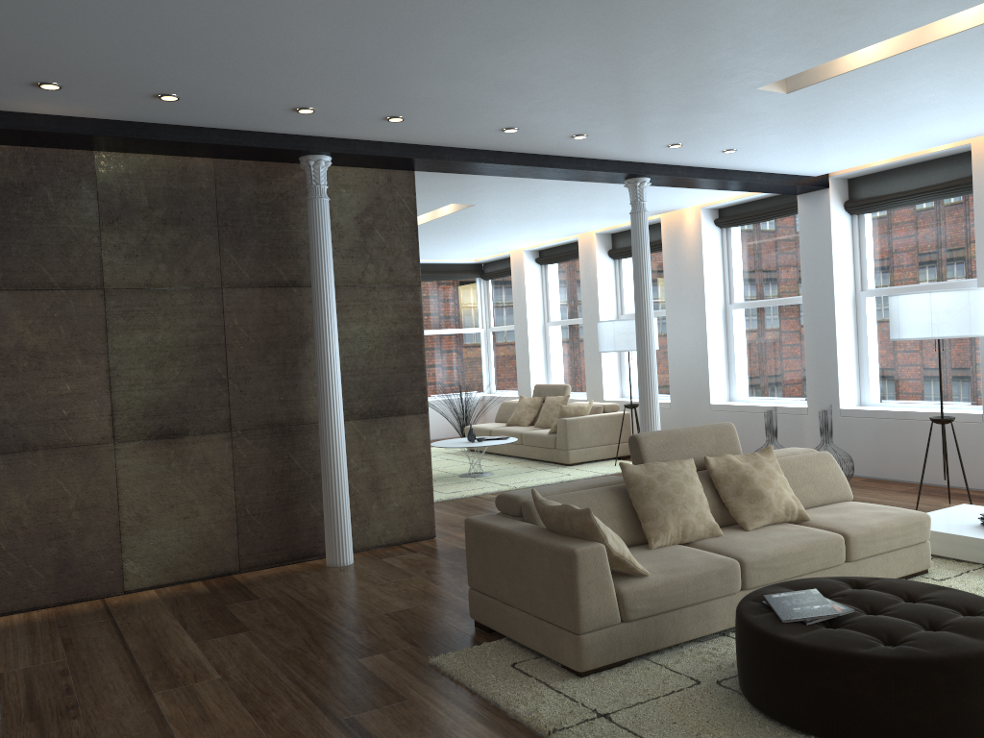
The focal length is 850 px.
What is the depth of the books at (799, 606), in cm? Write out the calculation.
Edges: (777, 615), (844, 606)
Physical size ≈ 27.0 cm
Size in the image = sqrt((844 - 777)^2 + (615 - 606)^2) = 68 px
Depth = focal length * physical size / size in the image = 850 * 27.0 / 68 = 337.5 cm
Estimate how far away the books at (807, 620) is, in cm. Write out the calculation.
Edges: (766, 604), (848, 606)
Physical size ≈ 32.9 cm
Size in the image = sqrt((848 - 766)^2 + (606 - 604)^2) = 82 px
Depth = focal length * physical size / size in the image = 850 * 32.9 / 82 = 341.0 cm
